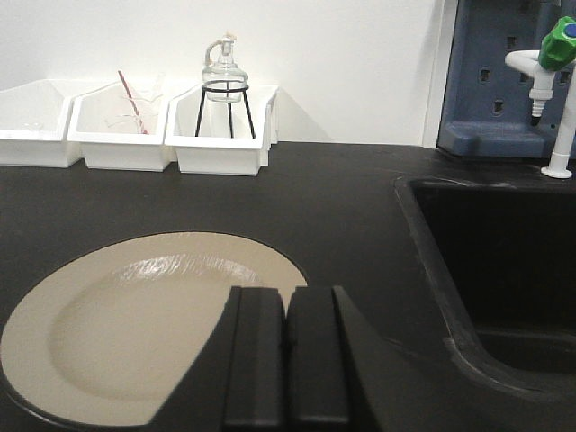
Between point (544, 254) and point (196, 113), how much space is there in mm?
628

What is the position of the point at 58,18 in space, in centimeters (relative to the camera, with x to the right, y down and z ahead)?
(-43.8, -35.6, 86.7)

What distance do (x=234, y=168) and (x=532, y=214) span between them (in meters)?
0.477

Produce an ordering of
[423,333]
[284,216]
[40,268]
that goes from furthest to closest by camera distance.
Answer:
[284,216], [40,268], [423,333]

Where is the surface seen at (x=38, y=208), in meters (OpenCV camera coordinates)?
(-0.335, 0.007, 0.607)

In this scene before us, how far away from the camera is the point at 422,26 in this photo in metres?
0.819

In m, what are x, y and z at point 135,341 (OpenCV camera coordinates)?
(-0.112, 0.103, 0.334)

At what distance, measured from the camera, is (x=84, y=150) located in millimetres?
735

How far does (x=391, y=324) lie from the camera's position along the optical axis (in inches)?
15.55

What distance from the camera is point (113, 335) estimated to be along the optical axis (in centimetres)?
33.9

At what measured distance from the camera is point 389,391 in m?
0.074

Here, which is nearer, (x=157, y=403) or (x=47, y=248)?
(x=157, y=403)

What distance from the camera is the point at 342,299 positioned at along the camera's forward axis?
109 millimetres

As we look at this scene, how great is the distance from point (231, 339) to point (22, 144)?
78.1 centimetres

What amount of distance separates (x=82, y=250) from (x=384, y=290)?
33.4 cm

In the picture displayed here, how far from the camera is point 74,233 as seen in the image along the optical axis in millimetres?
544

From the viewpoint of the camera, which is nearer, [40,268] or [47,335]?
[47,335]

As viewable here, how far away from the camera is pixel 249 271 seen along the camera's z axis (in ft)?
1.287

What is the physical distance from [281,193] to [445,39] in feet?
1.418

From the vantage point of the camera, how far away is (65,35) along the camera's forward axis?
2.887ft

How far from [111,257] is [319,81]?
0.592 m

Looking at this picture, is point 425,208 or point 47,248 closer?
point 47,248

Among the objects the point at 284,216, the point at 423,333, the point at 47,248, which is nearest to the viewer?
the point at 423,333
